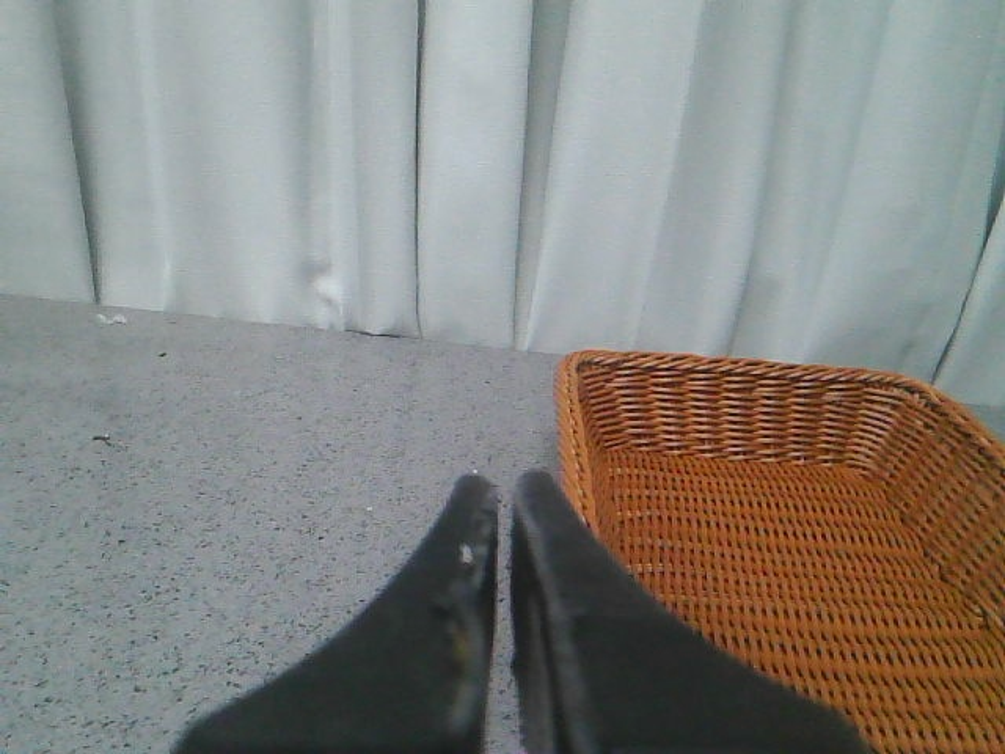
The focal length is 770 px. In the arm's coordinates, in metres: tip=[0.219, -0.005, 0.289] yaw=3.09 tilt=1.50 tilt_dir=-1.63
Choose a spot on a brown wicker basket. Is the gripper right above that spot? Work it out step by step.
Brown wicker basket: pixel (811, 511)
Where the gripper would land: below the picture
Gap right in the picture ≈ 0.201 m
Gap up in the picture ≈ 0.269 m
Picture right, in the arm's axes = (cos(yaw), sin(yaw)) = (cos(3.09), sin(3.09)) = (-0.999, 0.052)
Picture up, in the arm's axes = (-sin(yaw), cos(yaw)) = (-0.052, -0.999)
Move = gap right * picture right + gap up * picture up = 0.201 * (-0.999, 0.052) + 0.269 * (-0.052, -0.999) = (-0.215, -0.258) m
Goal = tip + move = (0.219, -0.005) + (-0.215, -0.258) = (0.004, -0.263) m
Length of the move = sqrt((-0.215)^2 + (-0.258)^2) = 0.336 m
Lined up (within 0.02 m)? 0.336 >= 0.02, so no
